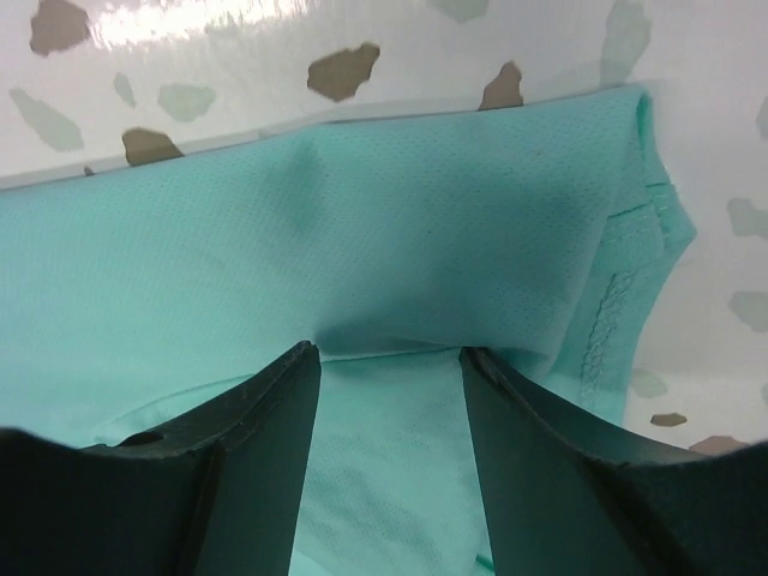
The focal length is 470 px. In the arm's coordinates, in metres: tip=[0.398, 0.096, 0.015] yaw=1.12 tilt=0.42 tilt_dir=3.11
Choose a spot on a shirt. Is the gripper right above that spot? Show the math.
Shirt: at (396, 229)
Where the gripper would land: (390, 348)
Offset right in the image ≈ 0.003 m
Offset up in the image ≈ 0.040 m
Image right, in the arm's axes = (cos(yaw), sin(yaw)) = (cos(1.12), sin(1.12)) = (0.436, 0.900)
Image up, in the arm's axes = (-sin(yaw), cos(yaw)) = (-0.900, 0.436)
Move = offset right × image right + offset up × image up = 0.003 × (0.436, 0.900) + 0.040 × (-0.900, 0.436) = (-0.035, 0.020) m
New position = tip + move = (0.398, 0.096) + (-0.035, 0.020) = (0.363, 0.116) m
Distance to move = √((-0.035)² + 0.020²) = 0.040 m
Lined up (within 0.02 m)? 0.040 ≥ 0.02, so no
